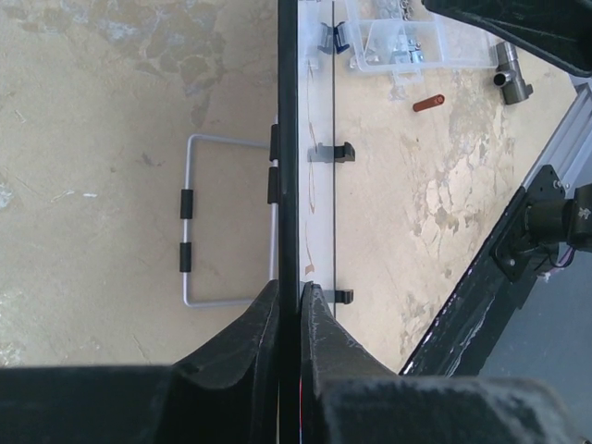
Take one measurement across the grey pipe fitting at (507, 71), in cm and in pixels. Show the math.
Physical size: about 8.7 cm
Edge pixels: (496, 45), (519, 100)
Size in pixels = sqrt((519 - 496)^2 + (100 - 45)^2) = 60 px
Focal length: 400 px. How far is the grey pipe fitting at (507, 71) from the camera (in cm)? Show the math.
Depth = focal length * physical size / size in pixels = 400 * 8.7 / 60 = 58.0 cm
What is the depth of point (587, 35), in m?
0.15
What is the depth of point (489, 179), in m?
0.57
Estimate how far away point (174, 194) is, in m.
0.35
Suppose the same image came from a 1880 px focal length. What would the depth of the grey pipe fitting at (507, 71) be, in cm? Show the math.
Depth = focal length * physical size / size in pixels = 1880 * 8.7 / 60 = 272.6 cm
